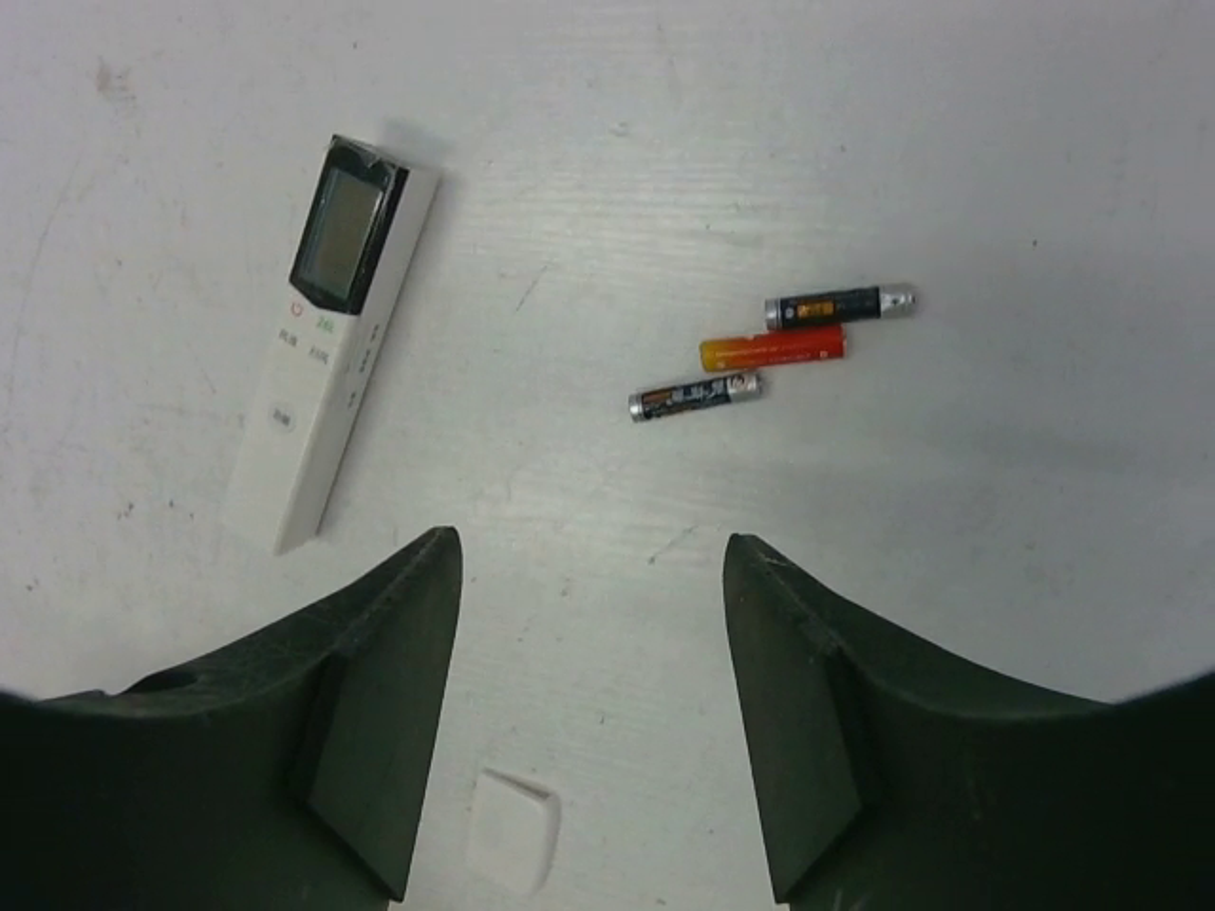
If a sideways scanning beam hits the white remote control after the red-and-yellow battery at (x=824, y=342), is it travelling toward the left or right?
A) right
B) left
B) left
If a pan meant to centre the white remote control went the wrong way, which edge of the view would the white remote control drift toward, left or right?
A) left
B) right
A) left
